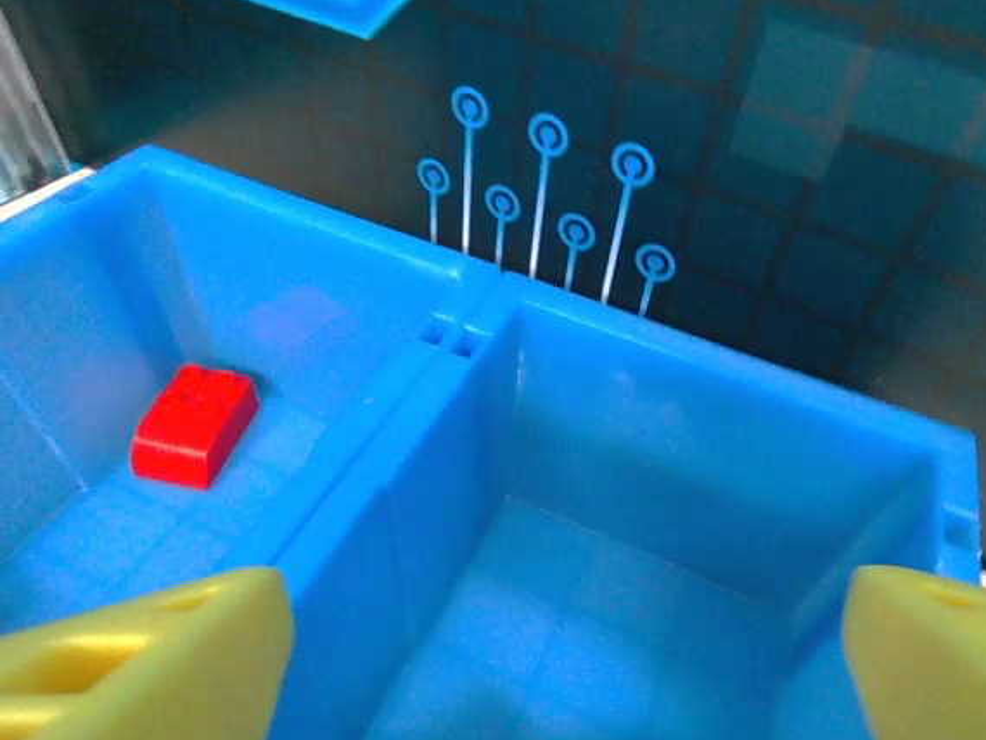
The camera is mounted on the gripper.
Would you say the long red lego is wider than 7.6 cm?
no
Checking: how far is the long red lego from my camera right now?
roughly 27.8 cm
